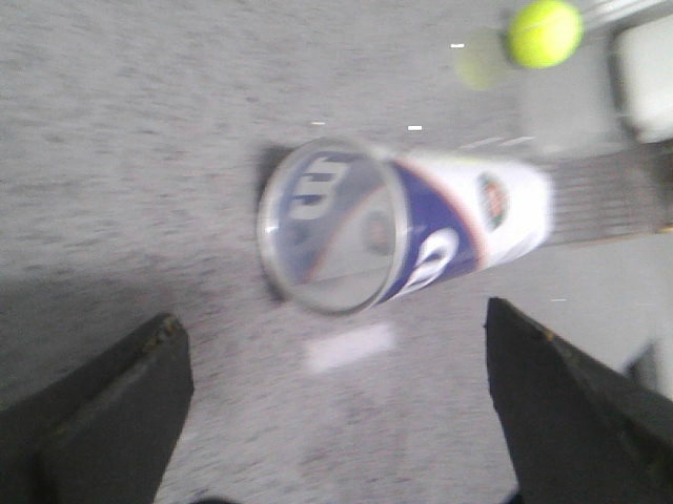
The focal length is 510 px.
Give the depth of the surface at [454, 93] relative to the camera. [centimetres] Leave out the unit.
42.1
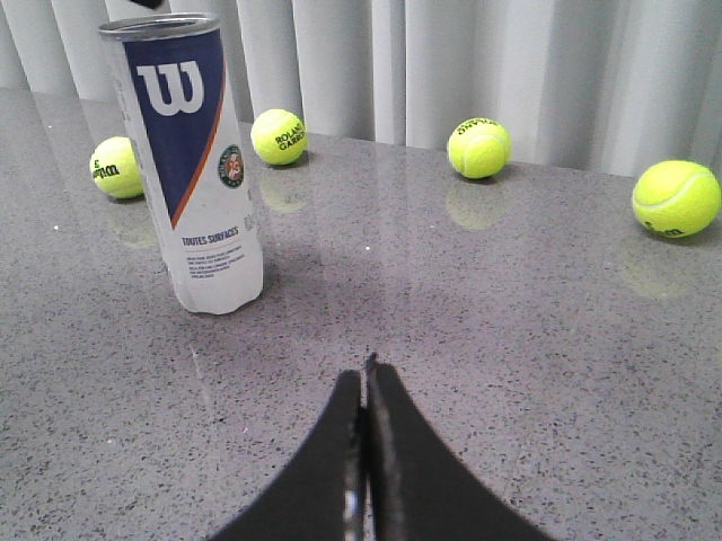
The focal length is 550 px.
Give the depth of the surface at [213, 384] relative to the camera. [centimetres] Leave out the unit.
36.5
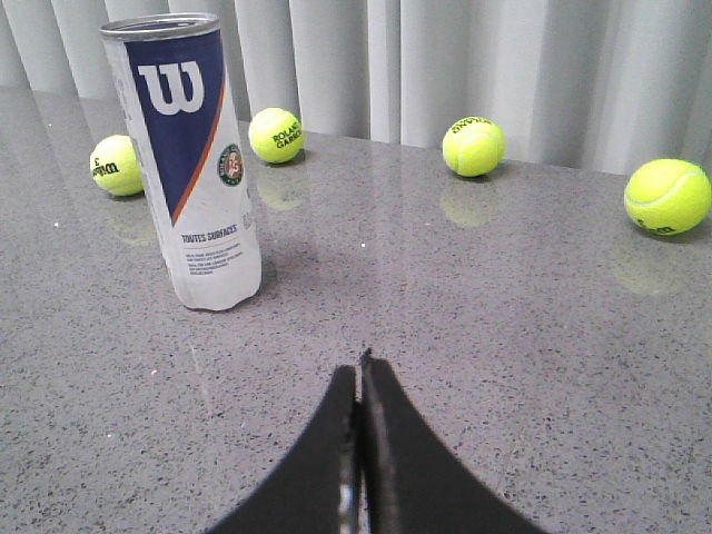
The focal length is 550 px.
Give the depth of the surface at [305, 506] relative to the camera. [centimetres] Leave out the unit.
6.6
